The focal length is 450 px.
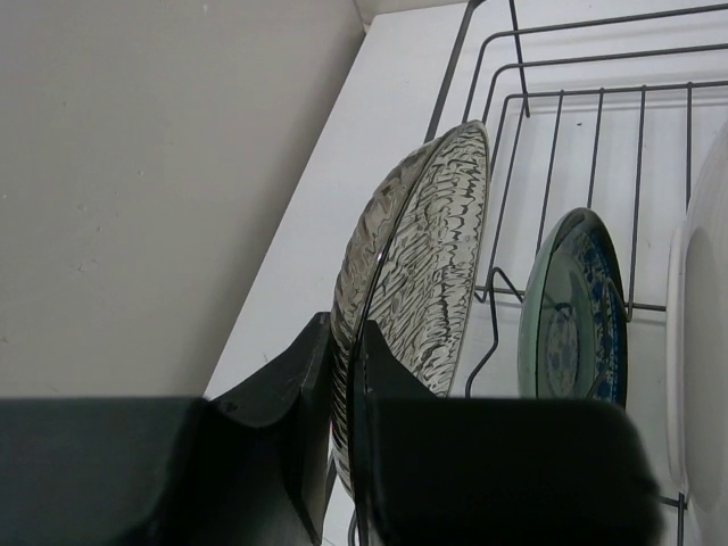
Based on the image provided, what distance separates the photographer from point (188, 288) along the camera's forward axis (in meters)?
0.388

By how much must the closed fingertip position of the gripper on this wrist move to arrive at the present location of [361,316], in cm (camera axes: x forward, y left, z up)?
(-3.9, -0.5, 0.7)

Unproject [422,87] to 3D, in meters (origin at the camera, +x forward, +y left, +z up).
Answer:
(0.471, -0.062, 0.201)

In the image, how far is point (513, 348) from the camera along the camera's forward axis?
31.4 cm

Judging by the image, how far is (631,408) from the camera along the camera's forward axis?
0.271m

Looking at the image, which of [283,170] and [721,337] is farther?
[283,170]

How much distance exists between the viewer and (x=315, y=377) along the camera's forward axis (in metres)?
0.092

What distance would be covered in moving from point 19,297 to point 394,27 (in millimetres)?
479

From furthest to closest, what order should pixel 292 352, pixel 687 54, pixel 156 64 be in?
pixel 687 54 > pixel 156 64 > pixel 292 352

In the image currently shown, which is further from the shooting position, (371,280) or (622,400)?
(622,400)

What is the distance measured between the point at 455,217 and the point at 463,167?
0.065 ft

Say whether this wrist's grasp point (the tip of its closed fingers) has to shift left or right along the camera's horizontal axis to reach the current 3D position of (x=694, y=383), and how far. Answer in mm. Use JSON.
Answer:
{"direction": "right", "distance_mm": 105}

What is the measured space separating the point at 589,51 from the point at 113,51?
40.3cm

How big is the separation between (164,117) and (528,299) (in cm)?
30.5

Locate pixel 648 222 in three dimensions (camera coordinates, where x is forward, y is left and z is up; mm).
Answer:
(321, -207, 40)

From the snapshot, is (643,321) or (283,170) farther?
(283,170)

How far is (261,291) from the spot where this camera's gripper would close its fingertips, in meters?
0.285

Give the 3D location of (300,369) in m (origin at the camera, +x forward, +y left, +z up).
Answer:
(0.097, 0.014, -0.020)

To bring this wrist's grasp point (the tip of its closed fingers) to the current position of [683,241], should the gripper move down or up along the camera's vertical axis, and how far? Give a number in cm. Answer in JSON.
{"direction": "up", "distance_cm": 2.9}

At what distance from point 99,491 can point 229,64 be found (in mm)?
431

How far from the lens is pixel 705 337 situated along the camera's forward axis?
0.128 metres

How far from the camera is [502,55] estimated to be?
0.448 m

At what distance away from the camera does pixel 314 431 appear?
81 millimetres

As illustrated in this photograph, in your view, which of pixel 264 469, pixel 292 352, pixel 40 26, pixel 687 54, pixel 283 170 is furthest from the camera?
pixel 283 170

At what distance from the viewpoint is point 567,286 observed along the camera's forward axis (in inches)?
8.94

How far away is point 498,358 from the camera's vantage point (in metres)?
0.315

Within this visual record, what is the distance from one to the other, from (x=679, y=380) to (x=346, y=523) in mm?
237
